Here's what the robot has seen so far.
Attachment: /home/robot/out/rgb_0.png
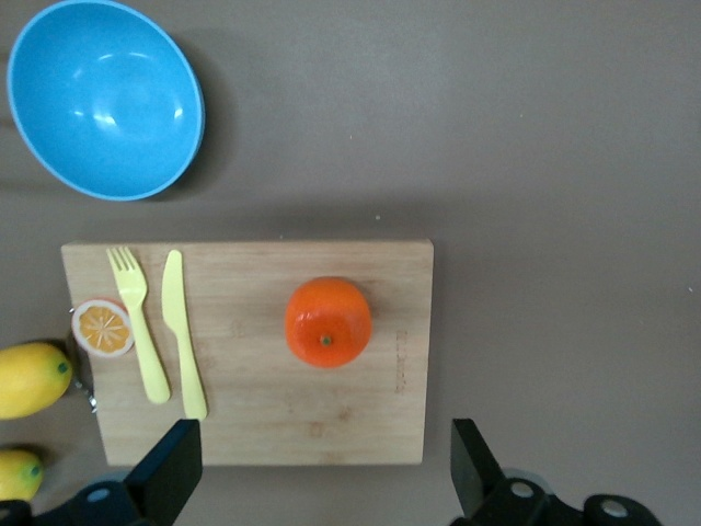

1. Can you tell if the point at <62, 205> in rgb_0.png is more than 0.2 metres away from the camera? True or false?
True
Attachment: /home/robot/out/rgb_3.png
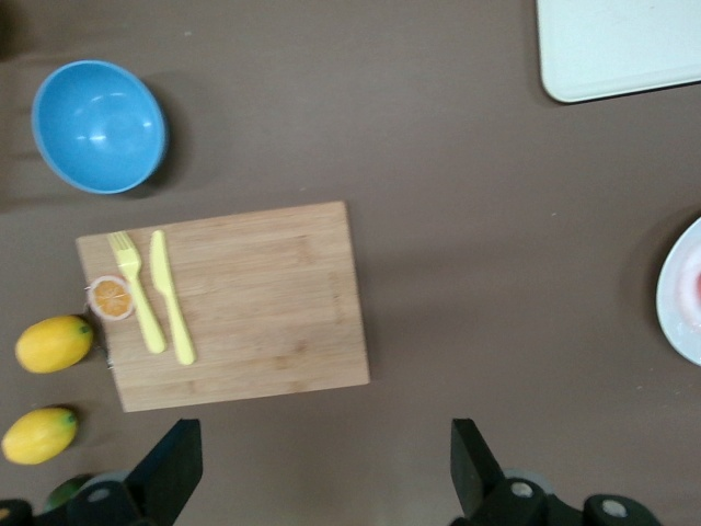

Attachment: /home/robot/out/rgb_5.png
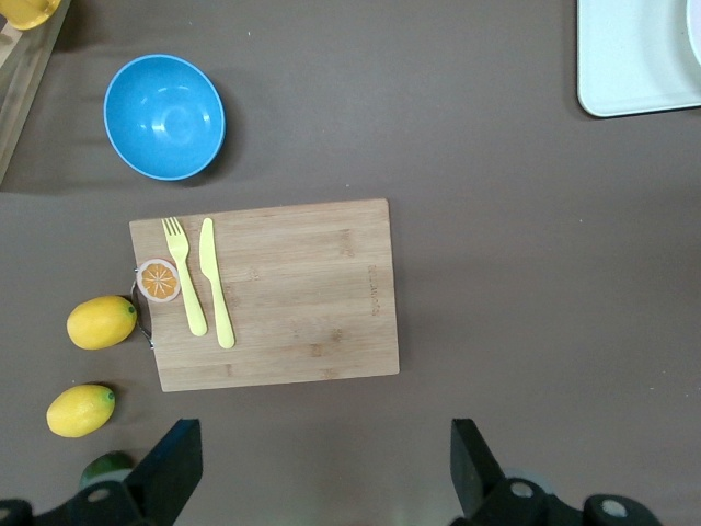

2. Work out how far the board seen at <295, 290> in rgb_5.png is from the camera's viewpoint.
Roughly 0.557 metres
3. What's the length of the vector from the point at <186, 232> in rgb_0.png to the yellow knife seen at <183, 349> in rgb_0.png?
Roughly 0.110 metres
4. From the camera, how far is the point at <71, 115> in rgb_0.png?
Roughly 0.328 metres
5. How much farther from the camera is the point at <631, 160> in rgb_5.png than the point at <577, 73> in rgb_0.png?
0.190 metres
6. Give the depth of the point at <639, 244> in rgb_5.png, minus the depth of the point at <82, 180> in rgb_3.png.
0.093 metres
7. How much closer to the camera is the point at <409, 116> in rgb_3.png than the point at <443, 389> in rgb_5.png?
0.105 metres
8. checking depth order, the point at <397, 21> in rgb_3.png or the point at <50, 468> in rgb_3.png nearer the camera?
The point at <397, 21> in rgb_3.png
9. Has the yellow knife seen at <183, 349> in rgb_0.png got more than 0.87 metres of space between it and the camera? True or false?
False
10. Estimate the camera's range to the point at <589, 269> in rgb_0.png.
Roughly 0.397 metres
